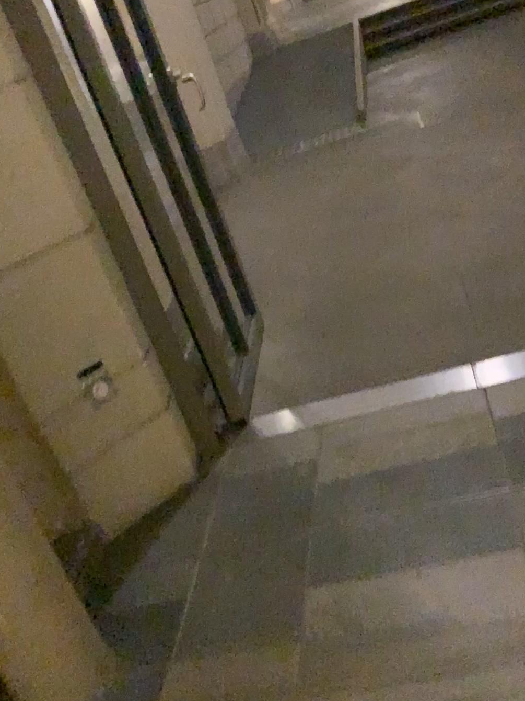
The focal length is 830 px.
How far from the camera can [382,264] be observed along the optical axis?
3.65m

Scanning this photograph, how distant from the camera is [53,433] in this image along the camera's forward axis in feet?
7.45

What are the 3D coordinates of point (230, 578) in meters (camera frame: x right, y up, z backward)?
(-0.08, -0.56, -2.05)

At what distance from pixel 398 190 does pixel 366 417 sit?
2.42 meters

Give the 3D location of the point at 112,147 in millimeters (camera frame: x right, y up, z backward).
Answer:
(-433, 586, -2400)

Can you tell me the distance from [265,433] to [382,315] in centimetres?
79

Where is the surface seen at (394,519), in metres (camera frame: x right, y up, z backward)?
(0.32, -0.41, -2.04)

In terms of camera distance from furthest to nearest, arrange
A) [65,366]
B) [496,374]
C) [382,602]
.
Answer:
[496,374]
[65,366]
[382,602]

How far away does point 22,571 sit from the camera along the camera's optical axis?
171 centimetres

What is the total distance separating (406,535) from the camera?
1971 millimetres

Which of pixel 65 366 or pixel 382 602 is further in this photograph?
pixel 65 366

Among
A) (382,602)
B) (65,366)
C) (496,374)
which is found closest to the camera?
(382,602)

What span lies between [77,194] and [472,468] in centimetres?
127

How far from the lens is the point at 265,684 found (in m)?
1.71

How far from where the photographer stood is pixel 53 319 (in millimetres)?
2219

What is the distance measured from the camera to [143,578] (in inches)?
84.8

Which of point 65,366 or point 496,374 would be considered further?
point 496,374

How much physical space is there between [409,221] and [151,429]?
6.94 ft

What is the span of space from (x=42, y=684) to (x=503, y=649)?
0.95 meters

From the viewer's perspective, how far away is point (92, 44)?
2355mm

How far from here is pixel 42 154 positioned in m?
2.15

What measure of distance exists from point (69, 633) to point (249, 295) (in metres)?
2.07
